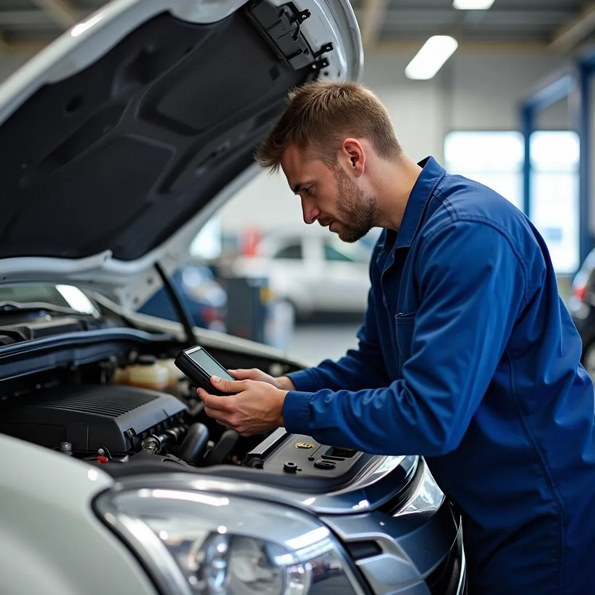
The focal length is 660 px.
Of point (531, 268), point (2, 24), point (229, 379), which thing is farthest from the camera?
point (2, 24)

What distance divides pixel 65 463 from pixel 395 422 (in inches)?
22.9

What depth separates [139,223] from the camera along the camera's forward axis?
2215 mm

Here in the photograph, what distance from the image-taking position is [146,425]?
167cm

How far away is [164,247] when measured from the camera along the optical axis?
2439 mm

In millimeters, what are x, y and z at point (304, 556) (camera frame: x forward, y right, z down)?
(1119, 11, 440)

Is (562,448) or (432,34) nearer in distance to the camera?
(562,448)

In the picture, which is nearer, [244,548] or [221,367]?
[244,548]

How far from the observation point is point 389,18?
991 centimetres

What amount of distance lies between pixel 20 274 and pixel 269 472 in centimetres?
109

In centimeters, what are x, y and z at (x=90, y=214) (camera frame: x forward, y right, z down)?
(198, -62, -25)

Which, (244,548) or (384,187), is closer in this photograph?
(244,548)

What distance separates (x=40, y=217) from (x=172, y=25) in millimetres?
732

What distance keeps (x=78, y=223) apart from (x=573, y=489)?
1.51m

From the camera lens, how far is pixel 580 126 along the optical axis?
8.48 metres

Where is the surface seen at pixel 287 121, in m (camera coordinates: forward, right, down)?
(1.48, -0.02, -0.40)

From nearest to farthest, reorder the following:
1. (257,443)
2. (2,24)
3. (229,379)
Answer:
(229,379)
(257,443)
(2,24)

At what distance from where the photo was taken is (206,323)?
602cm

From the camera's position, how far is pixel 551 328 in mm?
1325

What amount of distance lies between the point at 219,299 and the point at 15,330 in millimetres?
4938

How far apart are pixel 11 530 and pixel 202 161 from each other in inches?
50.9

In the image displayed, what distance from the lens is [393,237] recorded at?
159 cm

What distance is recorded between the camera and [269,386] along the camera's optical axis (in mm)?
1408
